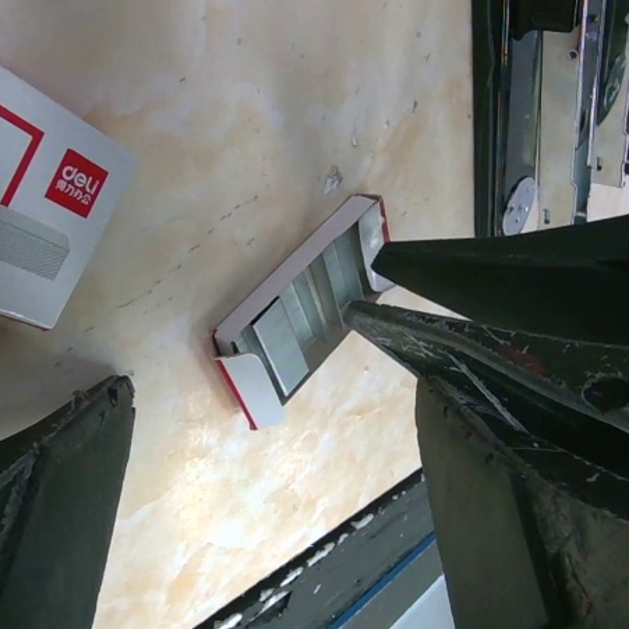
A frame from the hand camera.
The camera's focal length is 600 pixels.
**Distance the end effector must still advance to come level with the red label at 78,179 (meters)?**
0.009 m.

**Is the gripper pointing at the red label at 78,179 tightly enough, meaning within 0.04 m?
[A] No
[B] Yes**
A

